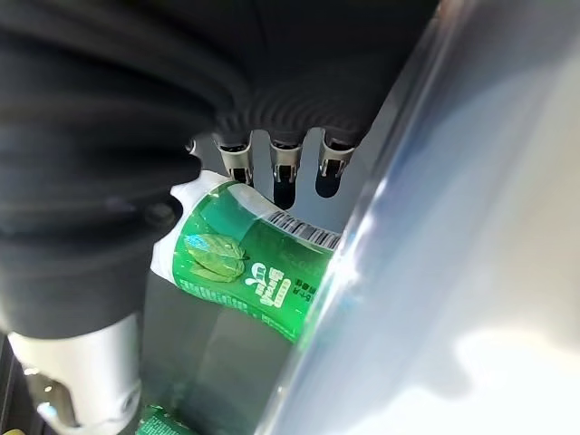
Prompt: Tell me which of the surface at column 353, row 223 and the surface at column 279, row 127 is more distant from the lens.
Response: The surface at column 353, row 223

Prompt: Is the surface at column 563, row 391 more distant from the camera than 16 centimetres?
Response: No

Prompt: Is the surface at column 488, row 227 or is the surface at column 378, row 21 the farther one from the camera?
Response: The surface at column 488, row 227

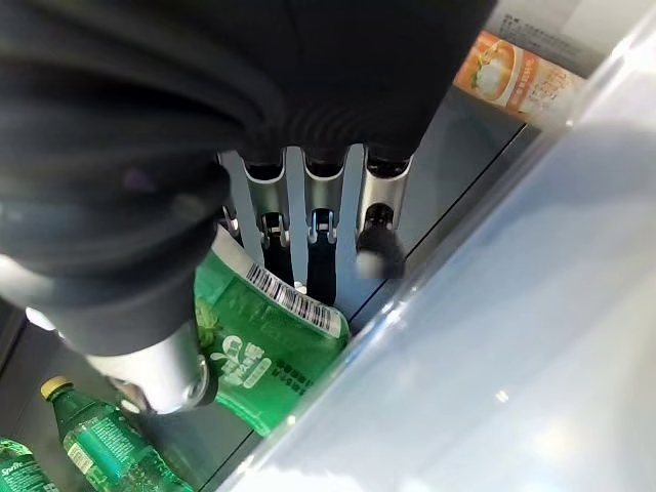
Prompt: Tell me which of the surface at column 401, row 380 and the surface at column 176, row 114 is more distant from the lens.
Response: The surface at column 401, row 380

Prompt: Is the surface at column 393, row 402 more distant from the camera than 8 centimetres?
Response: Yes

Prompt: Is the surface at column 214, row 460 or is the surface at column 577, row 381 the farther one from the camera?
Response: The surface at column 214, row 460

